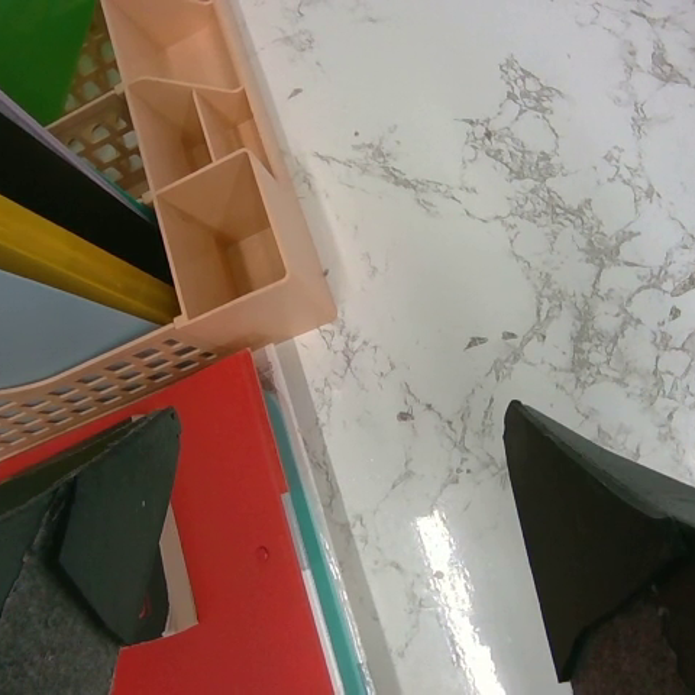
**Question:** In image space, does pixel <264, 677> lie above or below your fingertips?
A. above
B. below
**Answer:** B

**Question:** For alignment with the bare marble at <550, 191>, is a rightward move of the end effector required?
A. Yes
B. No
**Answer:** A

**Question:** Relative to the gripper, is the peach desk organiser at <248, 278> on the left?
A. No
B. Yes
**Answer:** B

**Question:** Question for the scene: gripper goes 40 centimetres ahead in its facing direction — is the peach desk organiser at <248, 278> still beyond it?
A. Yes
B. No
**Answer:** B

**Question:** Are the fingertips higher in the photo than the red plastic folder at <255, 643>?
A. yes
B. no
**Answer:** A

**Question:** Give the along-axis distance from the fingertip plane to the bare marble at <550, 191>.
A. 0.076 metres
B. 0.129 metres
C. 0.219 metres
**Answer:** C

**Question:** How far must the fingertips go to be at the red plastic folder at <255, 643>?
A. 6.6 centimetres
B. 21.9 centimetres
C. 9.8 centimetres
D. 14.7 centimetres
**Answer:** B

